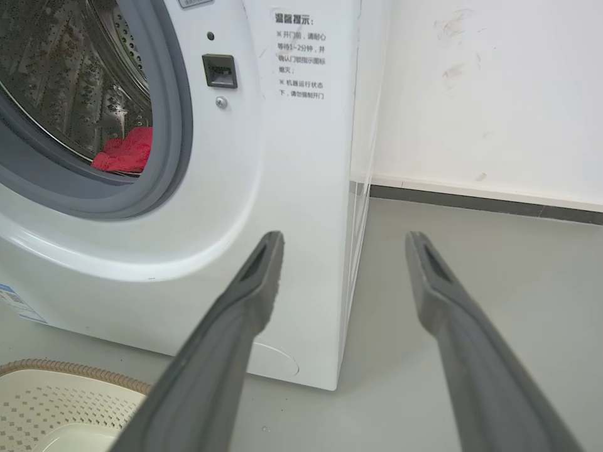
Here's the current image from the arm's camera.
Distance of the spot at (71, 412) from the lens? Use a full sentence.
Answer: Seen from the camera, the spot at (71, 412) lies at a depth of 47.5 cm.
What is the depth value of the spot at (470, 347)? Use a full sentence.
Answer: The spot at (470, 347) sits 6.6 cm from the camera.
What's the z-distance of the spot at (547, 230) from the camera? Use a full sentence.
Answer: The camera is separated from the spot at (547, 230) by 75.8 cm.
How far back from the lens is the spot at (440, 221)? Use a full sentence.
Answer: In camera coordinates, the spot at (440, 221) has a depth of 82.1 cm.
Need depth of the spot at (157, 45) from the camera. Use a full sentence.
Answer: The z-distance from the camera to the spot at (157, 45) is 22.6 cm.
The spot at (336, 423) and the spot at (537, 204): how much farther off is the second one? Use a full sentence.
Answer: From the viewpoint, the spot at (537, 204) is farther than the spot at (336, 423) by approximately 30.2 cm.
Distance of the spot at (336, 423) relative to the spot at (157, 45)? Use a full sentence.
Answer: The Euclidean distance from the spot at (157, 45) to the spot at (336, 423) measures 52.3 cm.
